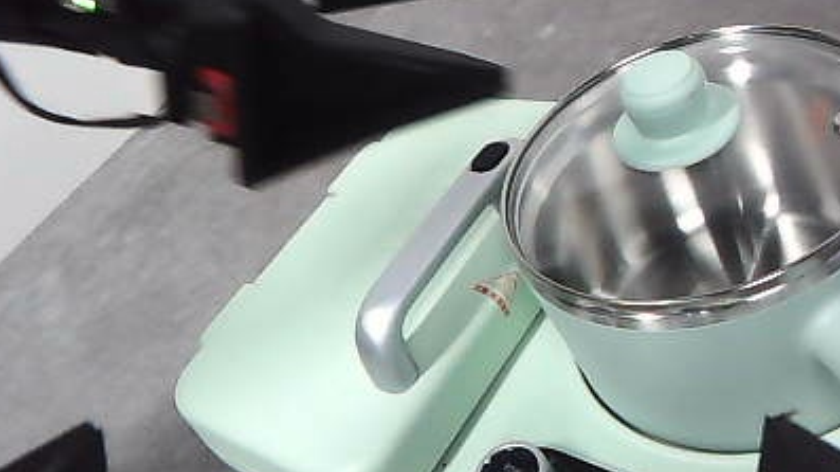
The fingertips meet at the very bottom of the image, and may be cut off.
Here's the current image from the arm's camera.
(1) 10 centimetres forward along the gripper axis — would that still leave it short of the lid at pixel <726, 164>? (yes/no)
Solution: yes
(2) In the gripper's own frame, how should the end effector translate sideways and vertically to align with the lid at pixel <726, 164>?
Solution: right by 11 centimetres / down by 4 centimetres
